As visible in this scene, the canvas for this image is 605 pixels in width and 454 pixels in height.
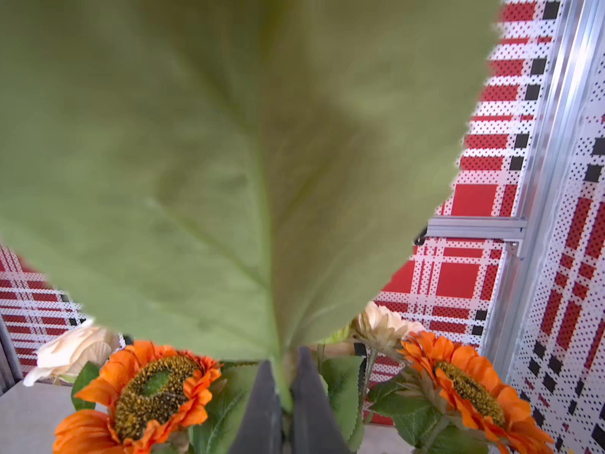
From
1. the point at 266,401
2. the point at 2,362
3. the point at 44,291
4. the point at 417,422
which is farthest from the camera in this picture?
the point at 2,362

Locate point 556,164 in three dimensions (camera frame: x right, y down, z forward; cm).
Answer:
(39.3, -9.2, 42.5)

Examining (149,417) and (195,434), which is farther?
(195,434)

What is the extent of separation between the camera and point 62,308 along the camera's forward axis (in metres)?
0.612

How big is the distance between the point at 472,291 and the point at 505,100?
1.056 ft

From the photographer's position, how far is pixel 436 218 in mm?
468

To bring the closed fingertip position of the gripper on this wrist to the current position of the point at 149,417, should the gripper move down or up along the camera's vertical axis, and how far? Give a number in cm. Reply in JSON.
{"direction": "down", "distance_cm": 5.9}

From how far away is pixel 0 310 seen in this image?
0.619 m

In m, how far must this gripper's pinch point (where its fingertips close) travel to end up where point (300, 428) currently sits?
0.038

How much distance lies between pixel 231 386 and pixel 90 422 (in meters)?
0.088

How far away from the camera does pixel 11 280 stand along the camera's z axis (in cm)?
58.8

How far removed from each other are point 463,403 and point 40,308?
2.975ft

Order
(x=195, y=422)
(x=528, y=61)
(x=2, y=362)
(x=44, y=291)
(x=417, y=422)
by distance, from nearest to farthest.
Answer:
(x=195, y=422)
(x=417, y=422)
(x=528, y=61)
(x=44, y=291)
(x=2, y=362)

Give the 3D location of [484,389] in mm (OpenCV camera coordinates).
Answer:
(146, 122, 219)

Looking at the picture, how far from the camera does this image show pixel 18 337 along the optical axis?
647 mm

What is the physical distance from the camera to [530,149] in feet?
1.475

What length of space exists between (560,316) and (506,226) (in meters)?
0.146

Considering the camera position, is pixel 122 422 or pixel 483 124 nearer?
pixel 122 422

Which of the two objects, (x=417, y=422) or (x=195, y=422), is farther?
(x=417, y=422)

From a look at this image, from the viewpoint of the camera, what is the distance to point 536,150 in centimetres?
44.1

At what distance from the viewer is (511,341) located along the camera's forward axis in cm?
51.2

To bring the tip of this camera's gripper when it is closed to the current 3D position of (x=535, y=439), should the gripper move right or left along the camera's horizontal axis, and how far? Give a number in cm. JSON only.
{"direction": "right", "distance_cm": 17.2}

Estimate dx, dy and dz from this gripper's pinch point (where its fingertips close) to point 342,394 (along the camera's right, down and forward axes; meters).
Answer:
(0.045, 0.105, 0.162)

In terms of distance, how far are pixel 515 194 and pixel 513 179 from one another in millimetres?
25

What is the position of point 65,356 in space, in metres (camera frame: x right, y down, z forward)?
(-0.245, 0.124, 0.245)

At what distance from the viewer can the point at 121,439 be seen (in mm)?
145

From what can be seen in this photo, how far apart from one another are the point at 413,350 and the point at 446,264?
1.132 ft
